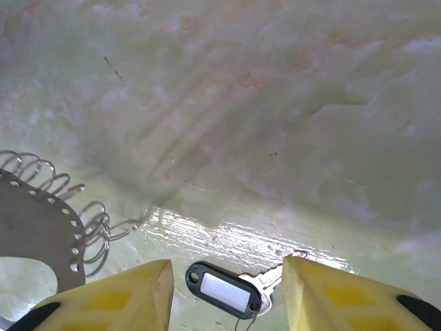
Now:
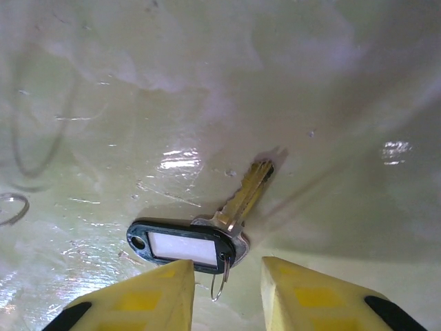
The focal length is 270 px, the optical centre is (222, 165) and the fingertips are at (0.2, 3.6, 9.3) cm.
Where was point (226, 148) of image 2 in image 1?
[282, 237]
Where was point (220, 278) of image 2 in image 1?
[246, 322]
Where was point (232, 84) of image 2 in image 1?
[299, 205]
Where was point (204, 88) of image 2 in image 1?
[283, 201]
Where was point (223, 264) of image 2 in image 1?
[251, 313]
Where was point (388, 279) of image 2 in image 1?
out of view
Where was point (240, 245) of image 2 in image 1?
[266, 302]
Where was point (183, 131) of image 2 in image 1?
[260, 218]
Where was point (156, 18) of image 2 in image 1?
[274, 160]
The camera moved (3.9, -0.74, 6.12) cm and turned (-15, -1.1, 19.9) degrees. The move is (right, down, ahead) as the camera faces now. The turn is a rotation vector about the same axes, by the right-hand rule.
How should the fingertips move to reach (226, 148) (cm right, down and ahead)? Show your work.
In image 1: (282, 237)
Lens distortion: small
Corrected for the turn = (282, 237) rotated by (15, 1.1, -19.9) degrees = (294, 141)
Shift in x = 294 - 226 = 68 px
Pixels from centre = 294 - 222 = 72 px
Depth = (focal length × move right - pixels from centre × move ahead) / shift = (270 × 3.9 - 72 × 6.12) / 68 = (1053 - 440.64) / 68 = 612.36 / 68 = 9.0 cm
Right of the camera = (x - centre x) × depth / focal length = (226 - 222) × 9.0 / 270 = 0.1 cm
Down from the camera = (y - centre y) × depth / focal length = (148 - 165) × 9.0 / 270 = -0.6 cm
From the fingertips = (right, down, depth) - fingertips = (0.1, -0.6, 9.0) - (0.2, 3.6, 9.3) = (-0.1, -4.2, -0.3) cm
Between the fingers? no
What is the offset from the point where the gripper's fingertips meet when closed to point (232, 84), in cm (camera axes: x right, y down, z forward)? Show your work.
In image 1: (299, 205)
Lens distortion: small
Corrected for the turn = (299, 205) rotated by (15, 1.1, -19.9) degrees = (302, 105)
Shift in x = 302 - 232 = 70 px
Pixels from centre = 302 - 222 = 80 px
Depth = (focal length × move right - pixels from centre × move ahead) / shift = (270 × 3.9 - 80 × 6.12) / 70 = (1053 - 489.6) / 70 = 563.4 / 70 = 8.0 cm
Right of the camera = (x - centre x) × depth / focal length = (232 - 222) × 8.0 / 270 = 0.3 cm
Down from the camera = (y - centre y) × depth / focal length = (84 - 165) × 8.0 / 270 = -2.4 cm
From the fingertips = (right, down, depth) - fingertips = (0.3, -2.4, 8.0) - (0.2, 3.6, 9.3) = (0.1, -6.0, -1.3) cm
Between the fingers? no
